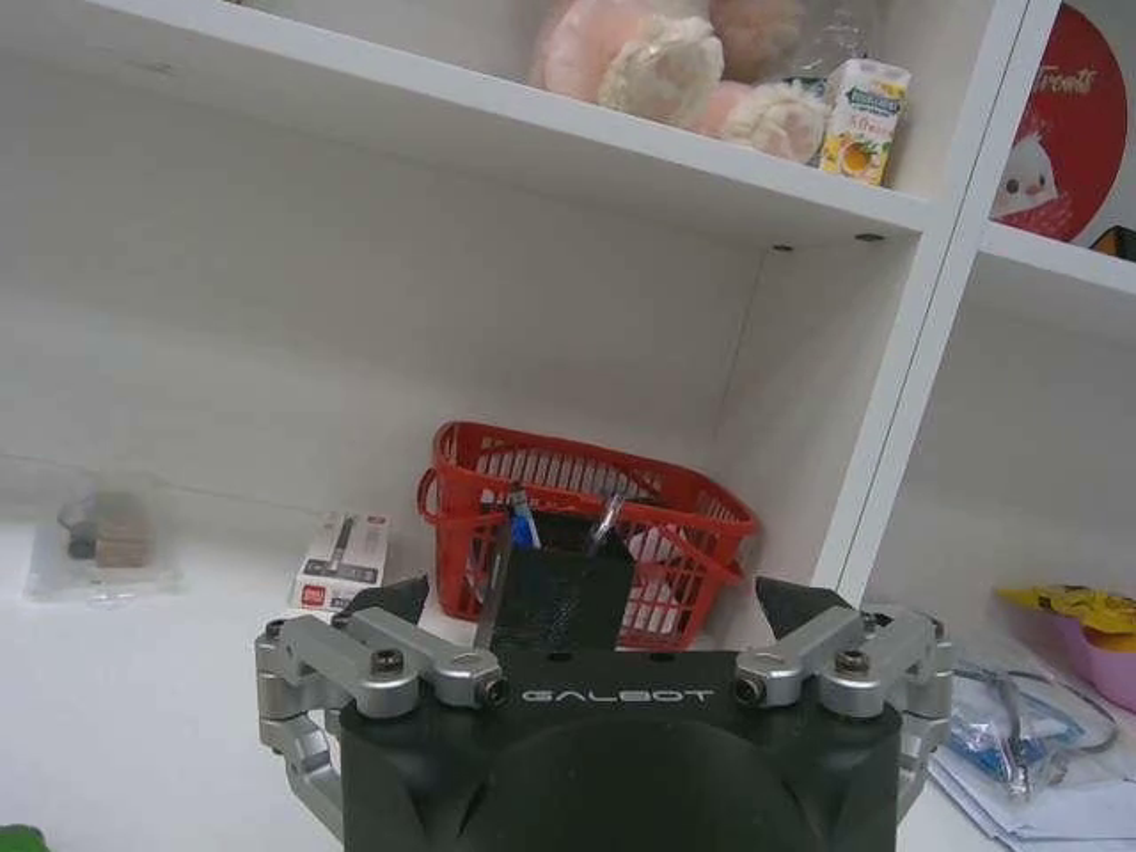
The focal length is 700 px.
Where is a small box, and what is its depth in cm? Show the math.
Location: (345, 560)
Opposite edges: (306, 556), (383, 569)
Apparent size = √((383 − 306)² + (569 − 556)²) = 78 px
Actual size ≈ 5.2 cm
Distance = focal length × actual size ÷ apparent size = 700 × 5.2 ÷ 78 = 46.7 cm
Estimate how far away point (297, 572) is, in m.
0.485
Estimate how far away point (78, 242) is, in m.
0.534
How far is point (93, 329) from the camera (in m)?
0.548
